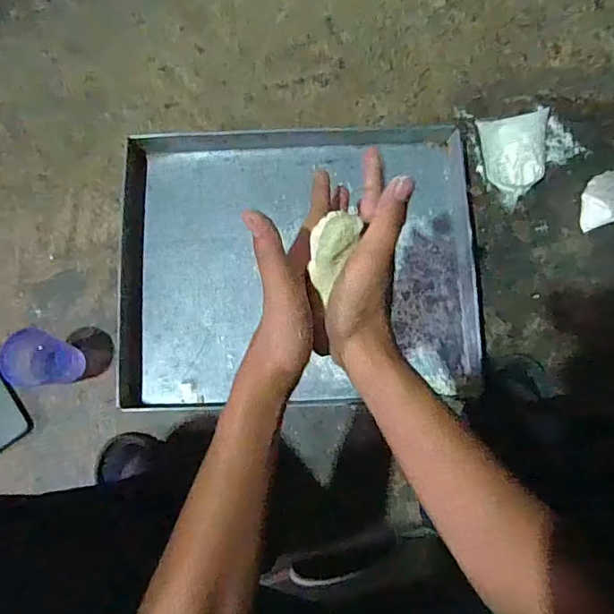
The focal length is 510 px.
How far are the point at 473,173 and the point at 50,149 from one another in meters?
0.691

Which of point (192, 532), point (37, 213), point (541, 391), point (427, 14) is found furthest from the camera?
point (427, 14)

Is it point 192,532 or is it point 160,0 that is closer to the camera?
point 192,532

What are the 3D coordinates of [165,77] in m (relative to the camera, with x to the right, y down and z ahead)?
(-0.239, -0.387, 0.855)

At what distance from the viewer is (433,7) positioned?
896mm

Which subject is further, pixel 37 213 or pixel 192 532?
pixel 37 213

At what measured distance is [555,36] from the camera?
0.872 metres

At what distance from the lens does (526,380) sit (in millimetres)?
717

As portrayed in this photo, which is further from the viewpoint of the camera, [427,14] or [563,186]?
[427,14]

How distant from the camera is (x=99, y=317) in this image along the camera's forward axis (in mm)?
775

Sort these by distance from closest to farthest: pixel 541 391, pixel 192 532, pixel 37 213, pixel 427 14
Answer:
pixel 192 532 < pixel 541 391 < pixel 37 213 < pixel 427 14

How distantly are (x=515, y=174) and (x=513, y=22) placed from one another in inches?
12.03

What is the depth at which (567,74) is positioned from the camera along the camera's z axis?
84.7 cm

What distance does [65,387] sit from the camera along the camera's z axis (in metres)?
0.756

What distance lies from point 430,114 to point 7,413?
2.660ft

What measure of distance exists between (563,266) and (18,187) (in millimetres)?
876

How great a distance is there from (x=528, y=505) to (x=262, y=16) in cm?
87.3

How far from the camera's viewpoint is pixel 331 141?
0.827 metres

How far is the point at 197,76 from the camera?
86.0cm

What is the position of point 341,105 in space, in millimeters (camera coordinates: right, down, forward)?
(58, -340, 853)

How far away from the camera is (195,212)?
0.808m

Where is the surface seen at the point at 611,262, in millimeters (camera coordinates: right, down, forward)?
(471, -68, 784)

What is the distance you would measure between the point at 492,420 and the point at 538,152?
16.30 inches
